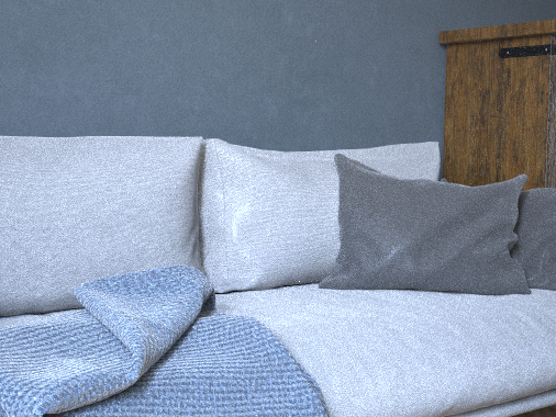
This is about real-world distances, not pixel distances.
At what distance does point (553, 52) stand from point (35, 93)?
1.60 metres

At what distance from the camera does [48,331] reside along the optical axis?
1.59 metres

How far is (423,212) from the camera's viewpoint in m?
2.40

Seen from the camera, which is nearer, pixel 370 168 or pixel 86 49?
pixel 86 49

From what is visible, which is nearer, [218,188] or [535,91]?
[218,188]

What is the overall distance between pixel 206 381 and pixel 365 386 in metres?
0.36

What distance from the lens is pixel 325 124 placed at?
300 centimetres

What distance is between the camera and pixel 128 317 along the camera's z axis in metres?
1.57

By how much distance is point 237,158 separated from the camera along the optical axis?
2.35 meters

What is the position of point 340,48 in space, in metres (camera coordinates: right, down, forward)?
(0.19, -0.49, 3.02)

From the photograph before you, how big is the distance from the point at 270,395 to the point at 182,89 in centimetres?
124

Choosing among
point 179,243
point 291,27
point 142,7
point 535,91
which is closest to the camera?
point 179,243

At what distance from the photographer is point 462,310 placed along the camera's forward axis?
7.22ft

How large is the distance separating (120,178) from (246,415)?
0.75 metres

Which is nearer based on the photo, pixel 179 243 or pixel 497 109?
pixel 179 243

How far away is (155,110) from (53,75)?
0.31 m

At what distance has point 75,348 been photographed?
1.56 metres

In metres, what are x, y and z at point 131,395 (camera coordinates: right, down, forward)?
(-0.22, 0.28, 1.45)

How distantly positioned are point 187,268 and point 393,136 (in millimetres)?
1490

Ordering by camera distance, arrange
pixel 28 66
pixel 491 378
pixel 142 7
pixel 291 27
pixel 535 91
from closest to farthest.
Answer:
pixel 491 378 < pixel 28 66 < pixel 142 7 < pixel 291 27 < pixel 535 91

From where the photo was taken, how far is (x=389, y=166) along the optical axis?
2.71 metres

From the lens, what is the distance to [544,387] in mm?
2153

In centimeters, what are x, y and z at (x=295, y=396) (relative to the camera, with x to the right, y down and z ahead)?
(3, 31, 161)
